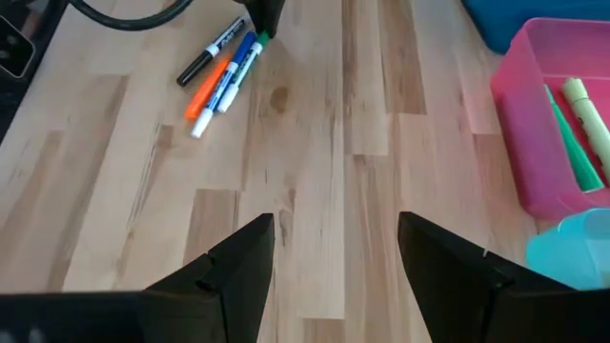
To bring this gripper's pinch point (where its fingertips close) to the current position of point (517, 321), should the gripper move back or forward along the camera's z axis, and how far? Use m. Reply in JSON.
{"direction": "back", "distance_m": 0.056}

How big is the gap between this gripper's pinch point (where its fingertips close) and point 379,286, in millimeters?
165

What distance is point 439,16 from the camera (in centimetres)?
37.7

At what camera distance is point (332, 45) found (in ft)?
1.140

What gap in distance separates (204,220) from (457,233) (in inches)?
8.65

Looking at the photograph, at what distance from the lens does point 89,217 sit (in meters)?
0.257

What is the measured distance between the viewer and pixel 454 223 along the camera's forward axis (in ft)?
0.899

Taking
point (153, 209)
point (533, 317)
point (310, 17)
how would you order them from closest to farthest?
point (533, 317), point (153, 209), point (310, 17)

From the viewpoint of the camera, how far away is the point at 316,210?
272mm

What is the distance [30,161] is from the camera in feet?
0.898

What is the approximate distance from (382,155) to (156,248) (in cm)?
21.4

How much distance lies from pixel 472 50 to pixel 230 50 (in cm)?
27.6

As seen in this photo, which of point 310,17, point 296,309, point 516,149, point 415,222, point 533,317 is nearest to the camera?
point 533,317

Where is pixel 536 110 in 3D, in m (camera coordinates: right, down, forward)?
(0.194, -0.052, 0.265)

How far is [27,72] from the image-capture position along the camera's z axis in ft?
0.985

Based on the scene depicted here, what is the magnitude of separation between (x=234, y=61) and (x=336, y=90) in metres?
0.109

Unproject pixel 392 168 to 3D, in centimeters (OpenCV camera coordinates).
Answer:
(7.6, -0.2, 29.2)

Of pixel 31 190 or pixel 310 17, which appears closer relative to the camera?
pixel 31 190

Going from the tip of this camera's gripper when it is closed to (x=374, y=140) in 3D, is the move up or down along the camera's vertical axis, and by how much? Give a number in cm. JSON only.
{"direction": "up", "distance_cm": 4.8}

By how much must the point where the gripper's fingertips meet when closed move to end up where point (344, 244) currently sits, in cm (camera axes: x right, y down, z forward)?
(1.7, 4.4, 15.2)

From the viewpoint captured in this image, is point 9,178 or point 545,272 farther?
point 9,178

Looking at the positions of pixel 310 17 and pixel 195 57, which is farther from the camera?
pixel 310 17

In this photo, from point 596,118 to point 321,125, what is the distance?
274mm

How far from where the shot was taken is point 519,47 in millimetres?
289

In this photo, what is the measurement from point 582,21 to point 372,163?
0.236 metres

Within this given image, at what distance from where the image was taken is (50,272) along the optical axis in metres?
0.239

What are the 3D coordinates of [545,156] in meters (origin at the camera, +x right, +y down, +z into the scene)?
(0.193, -0.011, 0.254)
